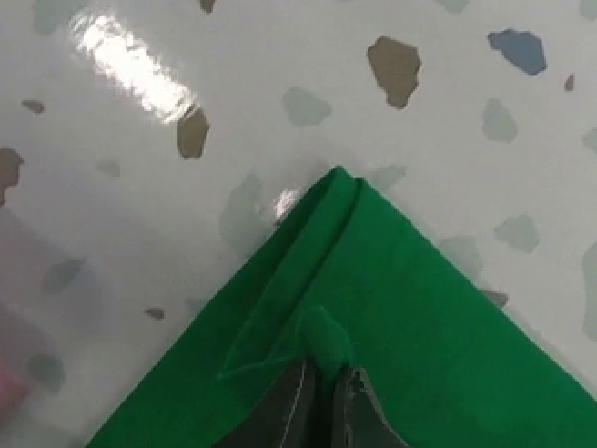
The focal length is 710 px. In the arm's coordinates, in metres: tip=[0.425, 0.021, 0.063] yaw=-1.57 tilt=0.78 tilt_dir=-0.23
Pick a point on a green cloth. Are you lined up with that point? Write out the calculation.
Green cloth: pixel (346, 285)
Spot straight below the gripper: (293, 338)
Error right in the image ≈ 0.016 m
Error up in the image ≈ 0.014 m
Image right, in the arm's axes = (cos(yaw), sin(yaw)) = (cos(-1.57), sin(-1.57)) = (0.001, -1.000)
Image up, in the arm's axes = (-sin(yaw), cos(yaw)) = (1.000, 0.001)
Move = error right × image right + error up × image up = 0.016 × (0.001, -1.000) + 0.014 × (1.000, 0.001) = (0.014, -0.016) m
Goal = tip + move = (0.425, 0.021) + (0.014, -0.016) = (0.439, 0.005) m
Length of the move = √(0.014² + (-0.016)²) = 0.021 m
Lined up (within 0.02 m)? 0.021 ≥ 0.02, so no
